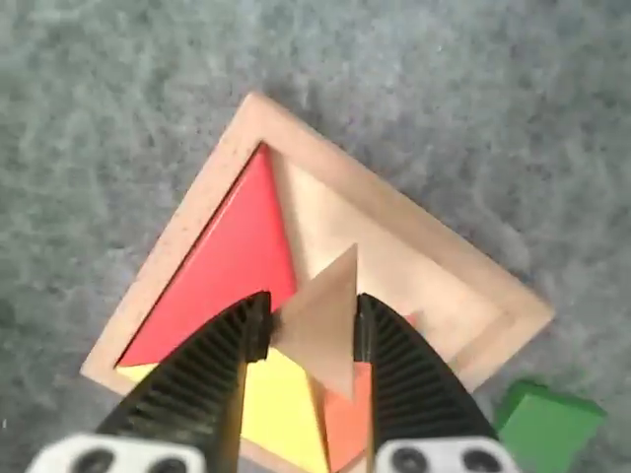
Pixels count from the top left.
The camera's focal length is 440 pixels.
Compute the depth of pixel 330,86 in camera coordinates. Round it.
13 cm
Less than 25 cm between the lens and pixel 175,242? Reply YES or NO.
YES
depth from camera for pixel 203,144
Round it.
14 cm
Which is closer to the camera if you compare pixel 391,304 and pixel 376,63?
Pixel 376,63
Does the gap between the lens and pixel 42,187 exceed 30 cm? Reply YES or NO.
NO
